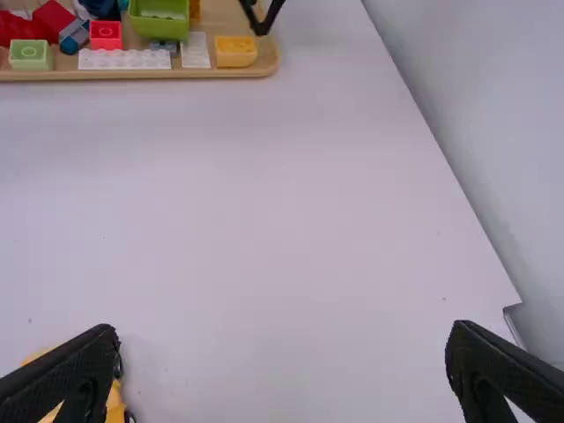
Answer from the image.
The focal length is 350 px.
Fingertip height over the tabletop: 198 mm
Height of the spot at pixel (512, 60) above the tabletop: 109 mm
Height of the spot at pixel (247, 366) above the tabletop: 0 mm
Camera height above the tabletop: 296 mm
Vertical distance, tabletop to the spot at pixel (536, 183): 60 mm
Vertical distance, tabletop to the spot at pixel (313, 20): 0 mm
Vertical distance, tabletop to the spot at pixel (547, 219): 50 mm
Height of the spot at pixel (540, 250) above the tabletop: 27 mm
